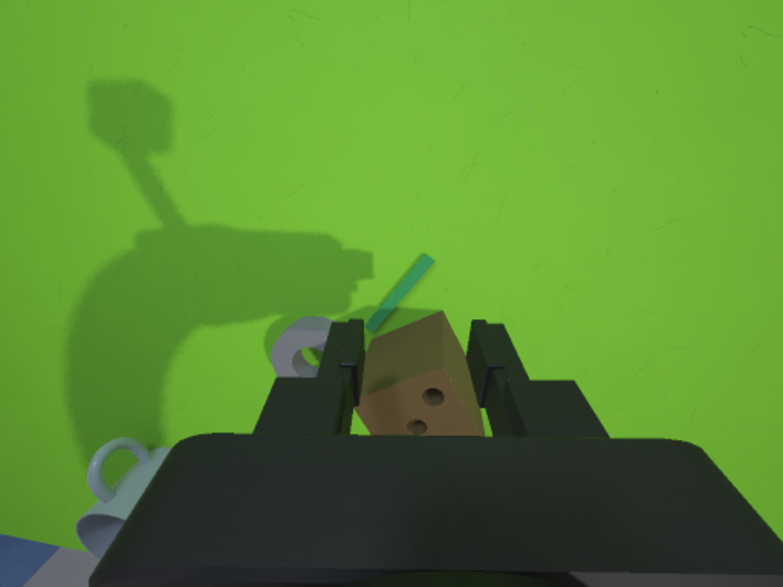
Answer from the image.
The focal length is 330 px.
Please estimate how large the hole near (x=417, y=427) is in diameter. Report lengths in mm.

12 millimeters

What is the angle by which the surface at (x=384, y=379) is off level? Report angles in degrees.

89 deg

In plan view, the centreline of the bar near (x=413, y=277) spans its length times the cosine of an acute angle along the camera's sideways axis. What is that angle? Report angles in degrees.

53 deg

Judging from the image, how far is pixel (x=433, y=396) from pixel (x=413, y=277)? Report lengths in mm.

83 millimeters

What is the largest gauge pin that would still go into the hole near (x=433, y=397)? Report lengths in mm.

13 millimeters

